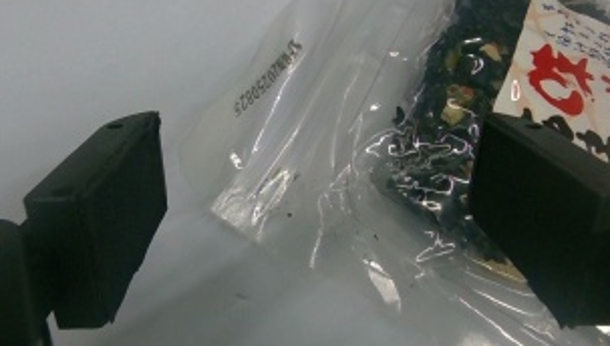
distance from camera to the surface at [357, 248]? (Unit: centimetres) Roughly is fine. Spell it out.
Twelve centimetres.

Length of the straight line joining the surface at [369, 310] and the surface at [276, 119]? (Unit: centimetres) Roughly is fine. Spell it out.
Six centimetres.

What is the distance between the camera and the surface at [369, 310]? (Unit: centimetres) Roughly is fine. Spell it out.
Twelve centimetres.

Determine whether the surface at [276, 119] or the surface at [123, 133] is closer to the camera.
The surface at [123, 133].

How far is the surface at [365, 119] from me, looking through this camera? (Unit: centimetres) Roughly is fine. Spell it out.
Thirteen centimetres.

